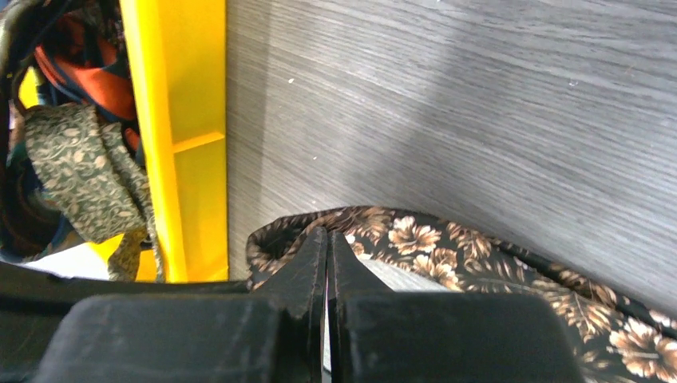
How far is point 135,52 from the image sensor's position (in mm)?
160

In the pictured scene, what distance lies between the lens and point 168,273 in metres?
0.24

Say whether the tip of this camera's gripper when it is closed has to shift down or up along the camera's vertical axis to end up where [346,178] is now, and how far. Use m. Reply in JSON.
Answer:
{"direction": "up", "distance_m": 0.028}

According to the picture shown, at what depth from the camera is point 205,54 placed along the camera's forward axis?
19.8cm

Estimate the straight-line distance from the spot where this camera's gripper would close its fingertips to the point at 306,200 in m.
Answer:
0.08

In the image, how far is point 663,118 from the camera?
0.357 ft

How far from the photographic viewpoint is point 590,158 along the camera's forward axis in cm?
12.4

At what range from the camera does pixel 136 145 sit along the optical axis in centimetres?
20.8

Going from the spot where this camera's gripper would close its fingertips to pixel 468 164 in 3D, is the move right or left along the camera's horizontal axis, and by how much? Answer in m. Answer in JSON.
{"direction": "right", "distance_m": 0.062}

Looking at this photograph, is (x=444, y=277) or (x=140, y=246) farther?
(x=140, y=246)

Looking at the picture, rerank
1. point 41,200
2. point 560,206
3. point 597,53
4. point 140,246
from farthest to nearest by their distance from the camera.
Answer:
point 140,246 > point 41,200 > point 560,206 > point 597,53

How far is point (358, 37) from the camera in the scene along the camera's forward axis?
0.16 m

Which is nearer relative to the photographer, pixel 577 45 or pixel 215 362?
pixel 215 362

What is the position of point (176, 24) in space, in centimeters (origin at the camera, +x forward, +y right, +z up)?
(17.2, -8.0, 8.6)

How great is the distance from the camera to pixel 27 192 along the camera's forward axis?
19.5 centimetres

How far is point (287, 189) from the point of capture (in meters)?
0.23

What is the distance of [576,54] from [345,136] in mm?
104

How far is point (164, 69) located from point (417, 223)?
14.5 centimetres

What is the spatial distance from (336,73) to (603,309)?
15.3 centimetres

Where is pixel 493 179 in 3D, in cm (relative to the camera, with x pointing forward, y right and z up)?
(14.8, 6.8, 0.7)

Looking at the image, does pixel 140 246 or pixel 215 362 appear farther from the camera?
pixel 140 246

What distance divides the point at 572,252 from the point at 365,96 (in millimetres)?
113

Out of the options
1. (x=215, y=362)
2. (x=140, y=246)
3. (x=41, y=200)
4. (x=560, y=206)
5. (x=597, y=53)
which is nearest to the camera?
(x=215, y=362)

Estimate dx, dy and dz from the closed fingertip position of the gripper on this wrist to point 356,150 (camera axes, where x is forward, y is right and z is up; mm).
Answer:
(35, 15, 42)

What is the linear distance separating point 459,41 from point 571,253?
0.10 metres

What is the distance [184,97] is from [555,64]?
0.18m

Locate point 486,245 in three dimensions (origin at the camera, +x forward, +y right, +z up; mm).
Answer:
(151, 67, -22)
